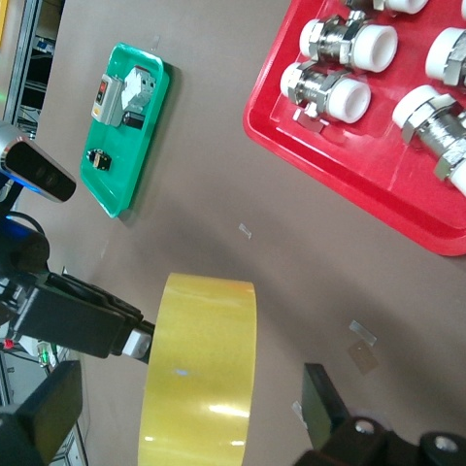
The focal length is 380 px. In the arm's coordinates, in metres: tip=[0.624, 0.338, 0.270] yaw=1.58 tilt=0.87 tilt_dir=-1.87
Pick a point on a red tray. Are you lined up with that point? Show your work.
Red tray: pixel (361, 159)
Where the gripper would land if lowered vertically: (430, 319)
Gap right in the picture ≈ -0.056 m
Gap up in the picture ≈ 0.166 m
Picture right, in the arm's axes = (cos(yaw), sin(yaw)) = (cos(1.58), sin(1.58)) = (-0.009, 1.000)
Picture up, in the arm's axes = (-sin(yaw), cos(yaw)) = (-1.000, -0.009)
Move = gap right × picture right + gap up × picture up = -0.056 × (-0.009, 1.000) + 0.166 × (-1.000, -0.009) = (-0.165, -0.057) m
Goal = tip + move = (0.624, 0.338) + (-0.165, -0.057) = (0.459, 0.281) m
Distance to move = √((-0.165)² + (-0.057)²) = 0.175 m
Lined up (within 0.02 m)? 0.175 ≥ 0.02, so no
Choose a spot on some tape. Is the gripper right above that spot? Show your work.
Tape: pixel (195, 415)
Where the gripper would land if lowered vertically: (430, 319)
Gap right in the picture ≈ -0.023 m
Gap up in the picture ≈ -0.028 m
Picture right, in the arm's axes = (cos(yaw), sin(yaw)) = (cos(1.58), sin(1.58)) = (-0.009, 1.000)
Picture up, in the arm's axes = (-sin(yaw), cos(yaw)) = (-1.000, -0.009)
Move = gap right × picture right + gap up × picture up = -0.023 × (-0.009, 1.000) + (-0.028) × (-1.000, -0.009) = (0.028, -0.023) m
Goal = tip + move = (0.624, 0.338) + (0.028, -0.023) = (0.652, 0.315) m
Distance to move = √(0.028² + (-0.023)²) = 0.036 m
Lined up (within 0.02 m)? 0.036 ≥ 0.02, so no
